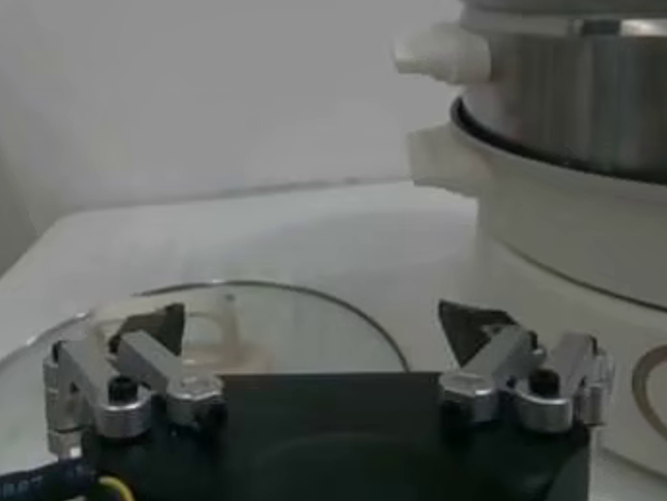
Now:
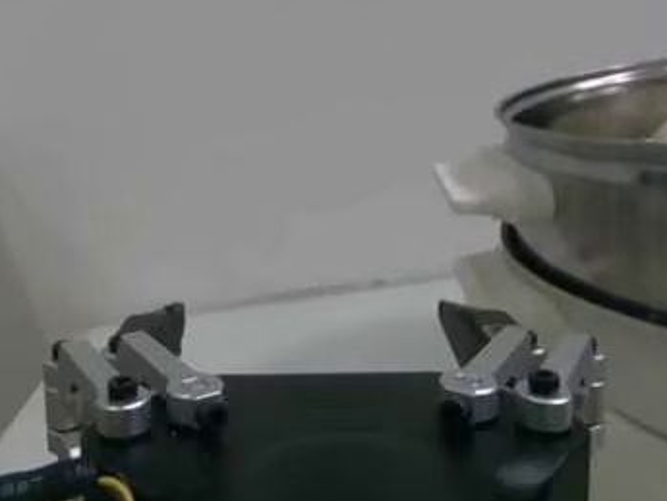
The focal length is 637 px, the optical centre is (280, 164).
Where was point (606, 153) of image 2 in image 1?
[535, 7]
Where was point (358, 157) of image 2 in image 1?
[337, 56]
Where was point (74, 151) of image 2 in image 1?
[58, 39]
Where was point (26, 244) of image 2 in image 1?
[11, 129]
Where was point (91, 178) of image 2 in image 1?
[75, 67]
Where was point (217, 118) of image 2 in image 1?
[200, 11]
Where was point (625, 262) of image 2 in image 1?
[546, 113]
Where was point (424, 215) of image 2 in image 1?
[399, 117]
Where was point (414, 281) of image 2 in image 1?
[384, 180]
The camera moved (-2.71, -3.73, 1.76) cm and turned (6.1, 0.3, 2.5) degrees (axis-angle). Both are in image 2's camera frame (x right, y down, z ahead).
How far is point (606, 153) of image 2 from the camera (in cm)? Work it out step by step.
Same point in image 1: (535, 7)
Lens distortion: small
With the camera's turn undone = (535, 7) rotated by (-6.1, -0.3, -2.5) degrees = (520, 67)
Parallax in x = 520 - 606 = -86 px
Pixels from centre = 520 - 280 = 240 px
Depth = (focal length × move right - pixels from centre × move ahead) / parallax = (637 × (-2.71) - 240 × 1.76) / (-86) = (-1726.27 - 422.4) / (-86) = -2148.67 / (-86) = 25.0 cm
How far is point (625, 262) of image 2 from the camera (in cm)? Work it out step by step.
Same point in image 1: (546, 113)
Lens distortion: small
With the camera's turn undone = (546, 113) rotated by (-6.1, -0.3, -2.5) degrees = (540, 170)
Parallax in y = 170 - 262 = -92 px
Pixels from centre = 170 - 164 = 6 px
Depth = (focal length × move down - pixels from centre × move ahead) / parallax = (637 × (-3.73) - 6 × 1.76) / (-92) = (-2376.01 - 10.56) / (-92) = -2386.57 / (-92) = 25.9 cm
